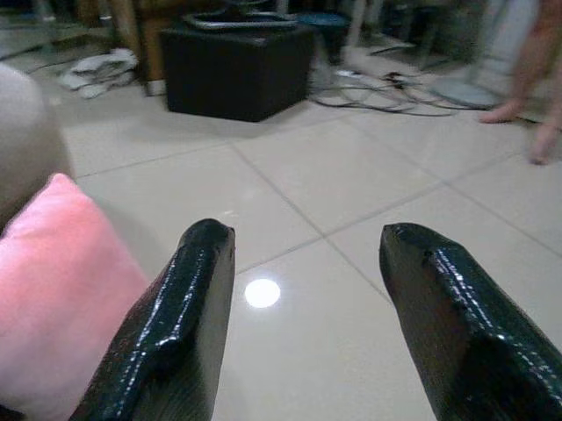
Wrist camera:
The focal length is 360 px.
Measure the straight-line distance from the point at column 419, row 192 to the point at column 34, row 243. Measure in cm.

The estimated distance from the point at column 34, row 243 to the point at column 419, row 192 is 96.8 centimetres.

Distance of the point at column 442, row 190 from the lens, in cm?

From the viewpoint of this photo, the point at column 442, row 190 is 108.7 centimetres away.

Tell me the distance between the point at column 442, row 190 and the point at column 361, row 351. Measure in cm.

Measured in 3D, the distance from the point at column 442, row 190 to the point at column 361, row 351 is 62.4 centimetres.

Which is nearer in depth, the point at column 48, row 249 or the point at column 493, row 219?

Of the point at column 493, row 219 and the point at column 48, row 249, the one nearer the lens is the point at column 48, row 249.

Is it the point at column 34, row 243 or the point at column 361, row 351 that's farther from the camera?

In this photo, of the point at column 34, row 243 and the point at column 361, row 351, the more distant one is the point at column 361, row 351.

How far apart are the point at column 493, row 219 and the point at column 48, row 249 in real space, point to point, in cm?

The estimated distance from the point at column 48, row 249 to the point at column 493, row 219 is 104.6 centimetres.

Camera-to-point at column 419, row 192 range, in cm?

The camera is separated from the point at column 419, row 192 by 106.8 centimetres.

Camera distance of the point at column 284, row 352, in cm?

Relative to the camera, the point at column 284, row 352 sits at a depth of 66.2 centimetres.

